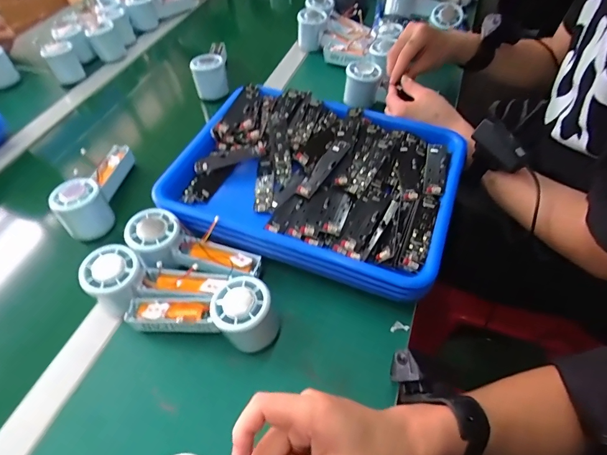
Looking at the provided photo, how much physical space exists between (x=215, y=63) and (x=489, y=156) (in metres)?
0.461

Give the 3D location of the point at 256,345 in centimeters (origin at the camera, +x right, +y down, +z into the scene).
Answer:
(-4.8, 12.2, 39.1)

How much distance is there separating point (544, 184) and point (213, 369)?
0.434m

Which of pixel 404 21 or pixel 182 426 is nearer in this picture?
pixel 182 426

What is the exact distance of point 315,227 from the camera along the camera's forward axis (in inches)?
16.83

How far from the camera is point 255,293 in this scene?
0.366 metres

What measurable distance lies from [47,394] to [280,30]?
1.069 m

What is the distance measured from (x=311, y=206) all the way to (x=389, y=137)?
151mm

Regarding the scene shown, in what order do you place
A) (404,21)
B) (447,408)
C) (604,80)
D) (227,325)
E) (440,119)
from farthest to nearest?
(404,21), (440,119), (604,80), (227,325), (447,408)

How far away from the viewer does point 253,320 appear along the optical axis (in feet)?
1.142

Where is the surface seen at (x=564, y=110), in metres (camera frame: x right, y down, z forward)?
(0.368, -0.165, 0.538)

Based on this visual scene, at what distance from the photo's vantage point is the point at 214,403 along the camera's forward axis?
0.374 metres

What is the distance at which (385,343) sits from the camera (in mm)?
399

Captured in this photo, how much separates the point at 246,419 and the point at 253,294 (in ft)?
0.423

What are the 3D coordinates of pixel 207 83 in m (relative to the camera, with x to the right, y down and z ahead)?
(-0.166, -0.248, 0.656)

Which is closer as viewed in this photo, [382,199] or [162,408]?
[162,408]

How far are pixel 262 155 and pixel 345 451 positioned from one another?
0.348m

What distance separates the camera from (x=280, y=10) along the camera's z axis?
1.070 metres

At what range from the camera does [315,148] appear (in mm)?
491

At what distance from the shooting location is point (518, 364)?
735 millimetres

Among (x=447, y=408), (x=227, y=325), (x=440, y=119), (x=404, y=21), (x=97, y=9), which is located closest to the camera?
(x=447, y=408)

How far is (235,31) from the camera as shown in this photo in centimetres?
114.3

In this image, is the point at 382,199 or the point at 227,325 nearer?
the point at 227,325
